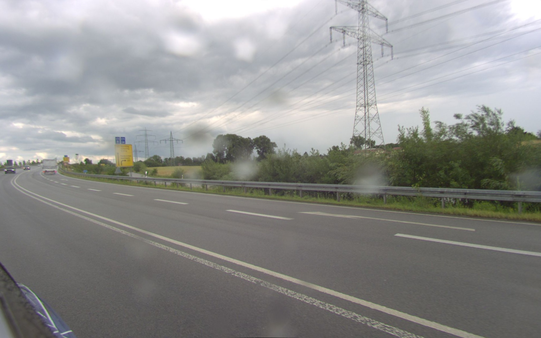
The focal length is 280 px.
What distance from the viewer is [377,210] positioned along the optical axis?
9996 mm

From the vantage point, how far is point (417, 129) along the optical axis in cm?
1701

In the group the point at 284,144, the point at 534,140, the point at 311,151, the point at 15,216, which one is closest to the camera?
the point at 15,216

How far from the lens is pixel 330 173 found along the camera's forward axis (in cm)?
1841

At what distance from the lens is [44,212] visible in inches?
412

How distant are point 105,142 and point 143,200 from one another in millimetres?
24975

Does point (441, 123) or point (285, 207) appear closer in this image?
point (285, 207)

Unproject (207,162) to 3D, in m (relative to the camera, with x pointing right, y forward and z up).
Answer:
(-11.00, 52.82, 1.10)

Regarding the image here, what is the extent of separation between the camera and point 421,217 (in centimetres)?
851

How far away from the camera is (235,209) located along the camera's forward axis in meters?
10.7

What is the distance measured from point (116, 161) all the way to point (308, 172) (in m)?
27.2

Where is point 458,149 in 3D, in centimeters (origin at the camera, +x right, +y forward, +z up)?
(880, 1289, 84)

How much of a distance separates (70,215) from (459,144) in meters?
16.4

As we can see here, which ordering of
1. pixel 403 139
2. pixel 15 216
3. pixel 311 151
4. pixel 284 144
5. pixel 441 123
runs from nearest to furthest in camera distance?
pixel 15 216, pixel 441 123, pixel 403 139, pixel 311 151, pixel 284 144

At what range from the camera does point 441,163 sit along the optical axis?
1359 centimetres

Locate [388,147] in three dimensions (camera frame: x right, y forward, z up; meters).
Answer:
(7.52, 17.27, 1.21)

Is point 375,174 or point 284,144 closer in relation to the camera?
point 375,174

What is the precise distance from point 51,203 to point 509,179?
2072 centimetres

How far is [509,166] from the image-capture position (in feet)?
38.6

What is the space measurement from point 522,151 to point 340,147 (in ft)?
30.5

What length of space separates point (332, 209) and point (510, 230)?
5.15 m

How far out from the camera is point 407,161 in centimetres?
1440

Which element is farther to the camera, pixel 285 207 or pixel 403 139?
pixel 403 139
